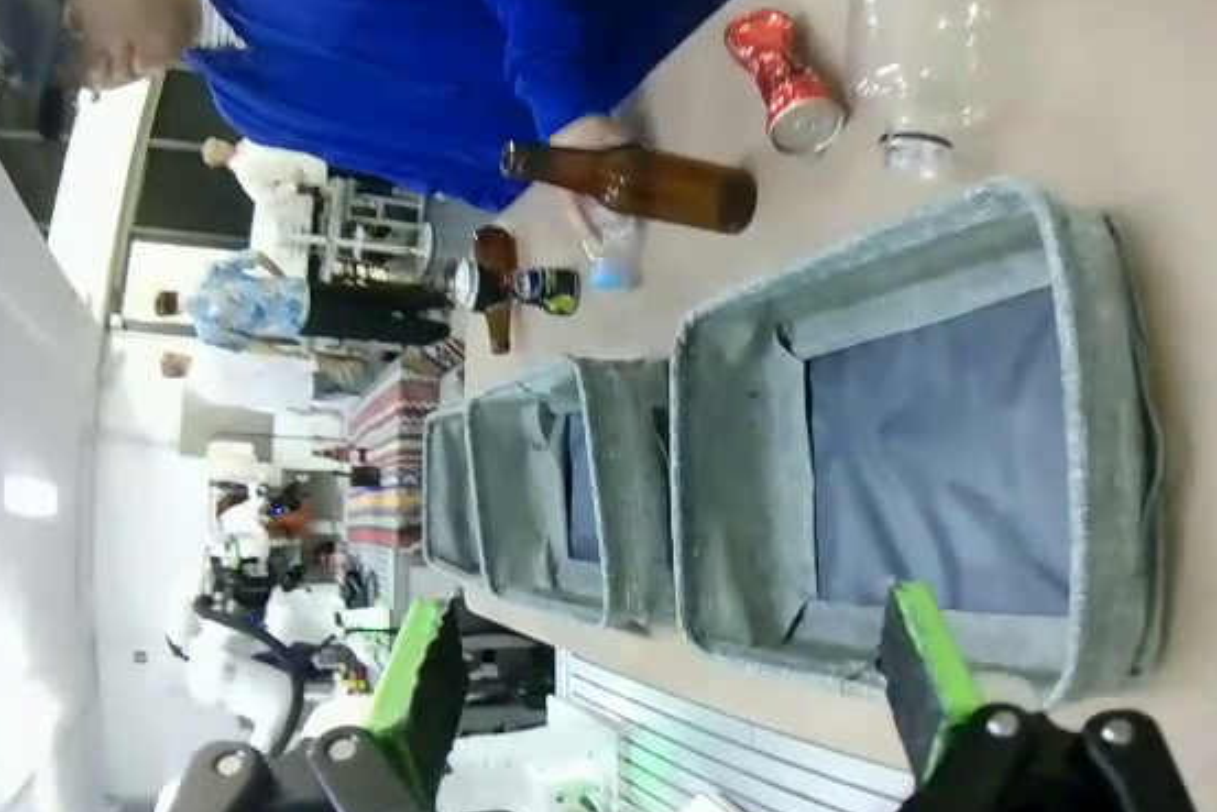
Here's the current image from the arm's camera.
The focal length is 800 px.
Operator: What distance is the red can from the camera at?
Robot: 494 millimetres
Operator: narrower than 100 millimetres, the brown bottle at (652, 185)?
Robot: yes
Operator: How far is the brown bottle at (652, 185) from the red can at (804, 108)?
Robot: 124 millimetres
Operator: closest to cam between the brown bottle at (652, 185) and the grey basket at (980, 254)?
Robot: the grey basket
